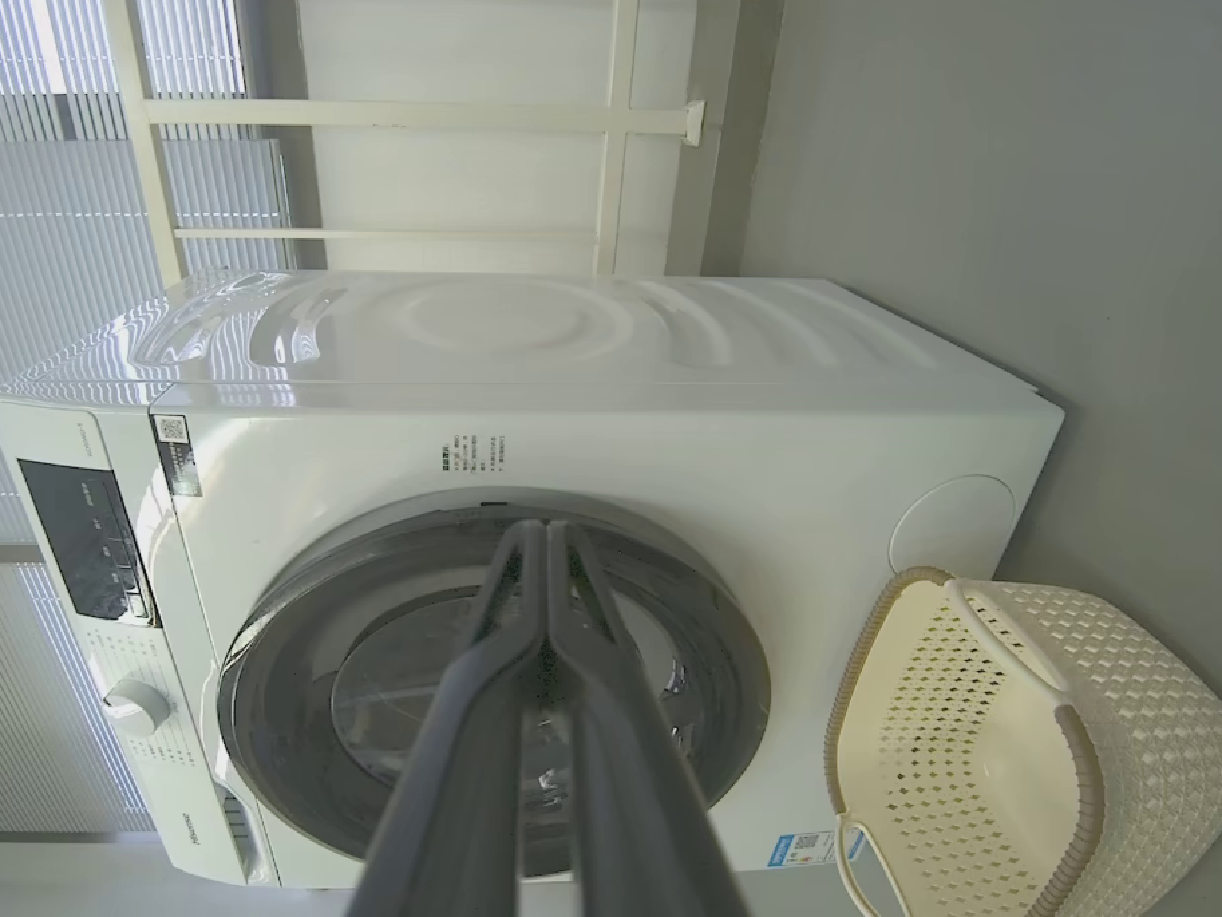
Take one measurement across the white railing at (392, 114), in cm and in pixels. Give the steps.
Real span ≈ 89.1 cm
Opposite edges: (126, 119), (703, 110)
Span in the image = √((703 − 126)² + (119 − 110)²) = 577 px
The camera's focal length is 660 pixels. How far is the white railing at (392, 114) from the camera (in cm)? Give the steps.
Depth = focal length × real span / span in the image = 660 × 89.1 / 577 = 101.9 cm
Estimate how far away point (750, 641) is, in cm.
49.7
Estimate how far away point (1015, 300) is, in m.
0.540
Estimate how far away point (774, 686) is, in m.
0.584
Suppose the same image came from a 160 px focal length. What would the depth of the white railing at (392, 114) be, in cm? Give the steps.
Depth = focal length × real span / span in the image = 160 × 89.1 / 577 = 24.7 cm
